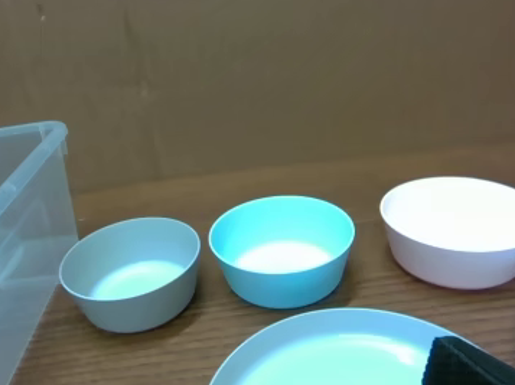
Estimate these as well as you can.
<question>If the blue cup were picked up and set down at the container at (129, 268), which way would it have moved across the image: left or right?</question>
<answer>Left.</answer>
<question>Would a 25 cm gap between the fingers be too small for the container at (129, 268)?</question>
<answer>No.</answer>
